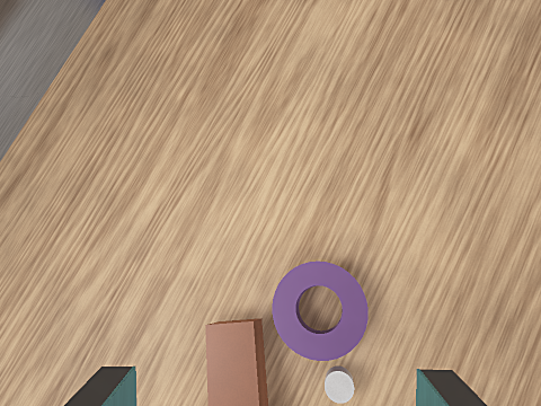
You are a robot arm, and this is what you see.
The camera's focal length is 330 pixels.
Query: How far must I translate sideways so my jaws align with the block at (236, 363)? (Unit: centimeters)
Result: 2.6 centimeters left, more or less.
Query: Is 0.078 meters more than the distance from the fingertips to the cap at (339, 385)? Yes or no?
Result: no
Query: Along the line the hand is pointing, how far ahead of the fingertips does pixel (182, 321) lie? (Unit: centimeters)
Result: It's 13.7 centimeters.
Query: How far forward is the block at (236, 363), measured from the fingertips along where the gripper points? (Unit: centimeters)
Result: The block at (236, 363) is 9.5 centimeters ahead.
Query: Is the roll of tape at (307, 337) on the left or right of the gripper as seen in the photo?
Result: Easy: right.
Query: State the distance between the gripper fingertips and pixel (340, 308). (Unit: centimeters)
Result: 12.9 centimeters away.
